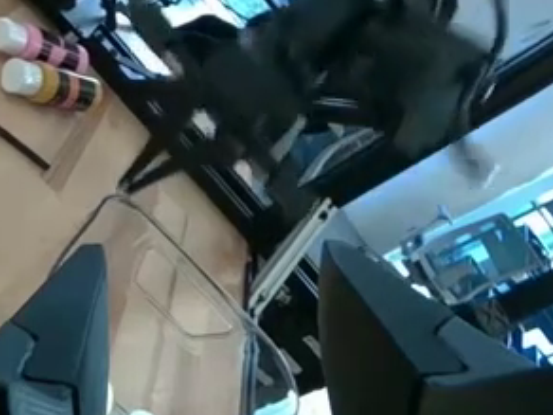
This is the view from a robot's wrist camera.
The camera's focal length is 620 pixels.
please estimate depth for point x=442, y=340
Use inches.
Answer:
Looks like 2.9 inches.
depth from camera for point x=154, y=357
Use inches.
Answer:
The depth is 17.8 inches.
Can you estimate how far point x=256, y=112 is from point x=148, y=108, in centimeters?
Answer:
Just about 28.5 centimeters.
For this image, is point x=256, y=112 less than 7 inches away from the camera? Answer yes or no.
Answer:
no
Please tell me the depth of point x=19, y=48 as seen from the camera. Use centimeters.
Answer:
Roughly 46.7 centimeters.
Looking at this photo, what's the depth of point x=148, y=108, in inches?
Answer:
Looks like 25.4 inches.
